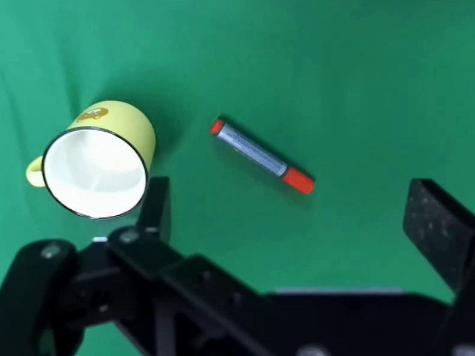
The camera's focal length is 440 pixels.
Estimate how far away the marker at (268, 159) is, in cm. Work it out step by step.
True span ≈ 13.0 cm
Edges: (213, 123), (312, 189)
Apparent span = √((312 - 213)² + (189 - 123)²) = 119 px
Distance = focal length × true span / apparent span = 440 × 13.0 / 119 = 48.1 cm
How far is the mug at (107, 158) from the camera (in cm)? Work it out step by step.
True span ≈ 11.6 cm
Edges: (63, 206), (146, 117)
Apparent span = √((146 - 63)² + (206 - 117)²) = 122 px
Distance = focal length × true span / apparent span = 440 × 11.6 / 122 = 41.8 cm
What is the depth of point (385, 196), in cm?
48.7
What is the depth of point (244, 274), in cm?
54.6
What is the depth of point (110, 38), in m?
0.425
